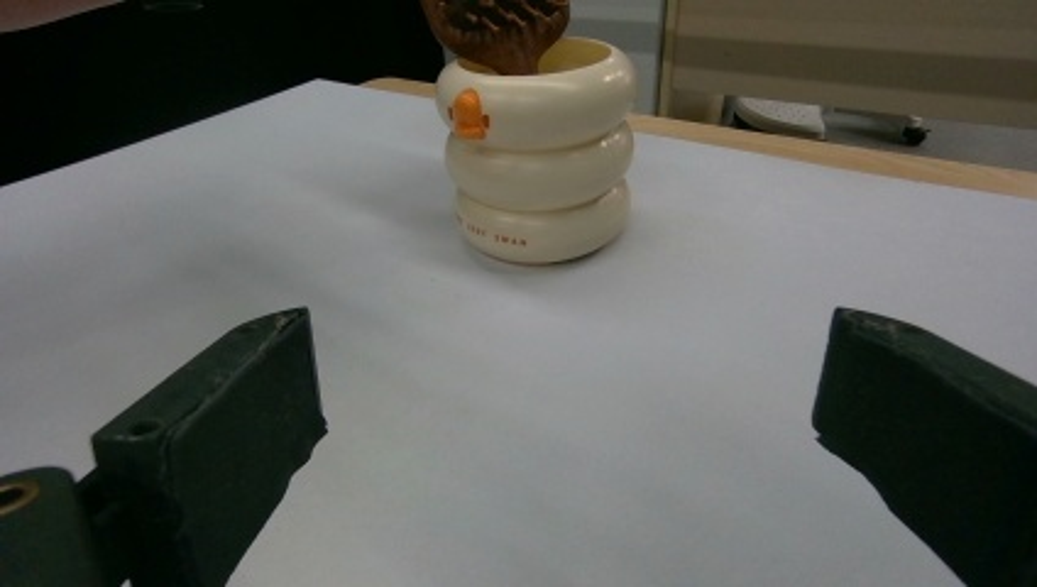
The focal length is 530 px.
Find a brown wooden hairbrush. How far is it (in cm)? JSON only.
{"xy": [497, 33], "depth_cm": 26.6}
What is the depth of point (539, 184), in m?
0.261
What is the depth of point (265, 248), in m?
0.331
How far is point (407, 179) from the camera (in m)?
0.396
